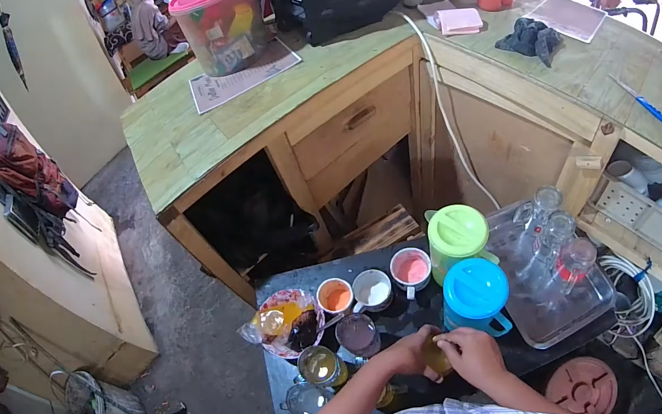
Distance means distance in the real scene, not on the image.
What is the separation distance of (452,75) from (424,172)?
49.7 centimetres

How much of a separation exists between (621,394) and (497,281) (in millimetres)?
1421

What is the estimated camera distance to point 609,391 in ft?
2.635

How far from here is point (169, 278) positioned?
1993mm

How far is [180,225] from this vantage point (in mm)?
710

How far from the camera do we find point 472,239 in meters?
0.583

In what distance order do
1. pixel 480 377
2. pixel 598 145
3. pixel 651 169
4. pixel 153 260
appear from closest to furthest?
pixel 480 377 < pixel 598 145 < pixel 651 169 < pixel 153 260

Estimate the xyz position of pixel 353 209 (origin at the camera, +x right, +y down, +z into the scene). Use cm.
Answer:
(7.6, 0.8, 118.9)

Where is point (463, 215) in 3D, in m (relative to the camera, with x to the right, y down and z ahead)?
(0.235, 0.017, 0.598)

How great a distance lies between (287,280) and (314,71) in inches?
20.23

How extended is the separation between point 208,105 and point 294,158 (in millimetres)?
271

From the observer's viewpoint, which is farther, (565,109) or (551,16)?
(551,16)

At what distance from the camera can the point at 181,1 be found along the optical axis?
79.3 centimetres

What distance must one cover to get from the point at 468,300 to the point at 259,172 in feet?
1.717

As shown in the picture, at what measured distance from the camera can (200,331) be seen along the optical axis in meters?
1.747

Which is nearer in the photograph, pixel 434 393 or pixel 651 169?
pixel 434 393

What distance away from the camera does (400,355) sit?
521 mm

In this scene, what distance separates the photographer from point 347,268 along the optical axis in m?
0.843

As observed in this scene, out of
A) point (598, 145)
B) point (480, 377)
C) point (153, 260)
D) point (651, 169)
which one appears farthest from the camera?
point (153, 260)

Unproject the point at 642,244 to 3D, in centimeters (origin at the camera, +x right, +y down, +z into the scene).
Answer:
(82.4, 13.3, 67.0)

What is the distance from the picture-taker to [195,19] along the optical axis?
0.761 metres

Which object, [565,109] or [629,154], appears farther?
[629,154]

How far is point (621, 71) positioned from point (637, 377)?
143.0 centimetres
